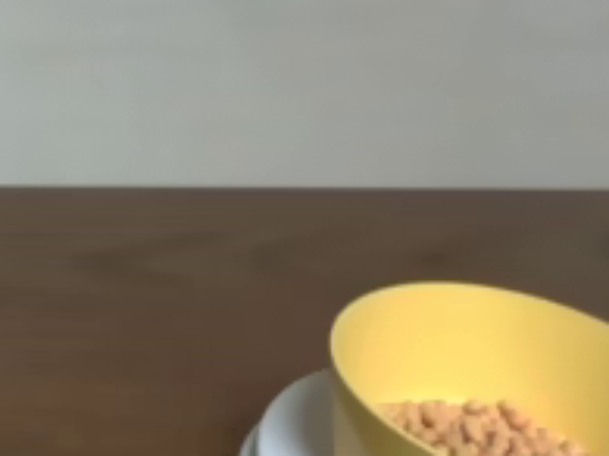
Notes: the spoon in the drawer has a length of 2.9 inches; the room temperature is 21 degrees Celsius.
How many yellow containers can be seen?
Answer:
There is one yellow container.
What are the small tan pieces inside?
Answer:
The small tan pieces are in the yellow bowl.
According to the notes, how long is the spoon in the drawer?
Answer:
The spoon in the drawer is 2.9 inches long.
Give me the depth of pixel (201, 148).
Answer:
About 64.8 cm from the camera.
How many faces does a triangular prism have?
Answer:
Five faces
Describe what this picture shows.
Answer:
A yellow bowl holding small tan pieces is in the lower right, beside a pale rounded object, with a dark brown wood-like surface and a plain light grey area behind.
